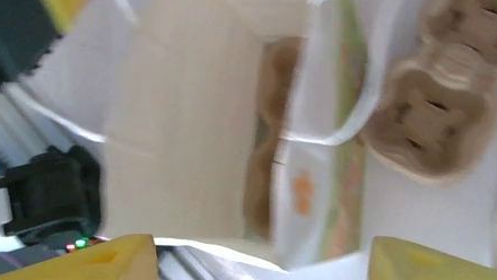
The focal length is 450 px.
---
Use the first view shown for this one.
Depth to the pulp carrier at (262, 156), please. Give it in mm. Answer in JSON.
{"result_mm": 450}
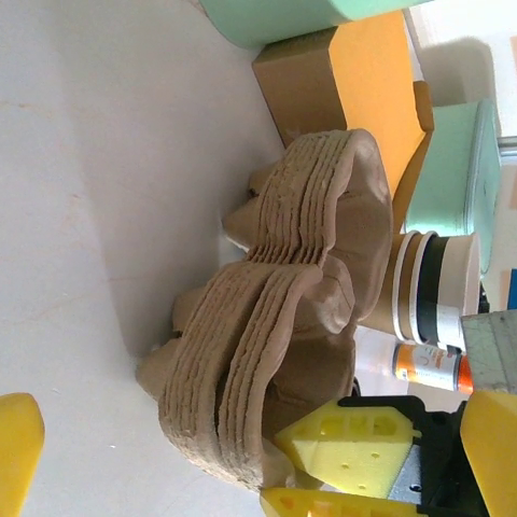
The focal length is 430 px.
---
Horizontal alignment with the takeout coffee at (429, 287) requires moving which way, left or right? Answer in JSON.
{"result": "right"}
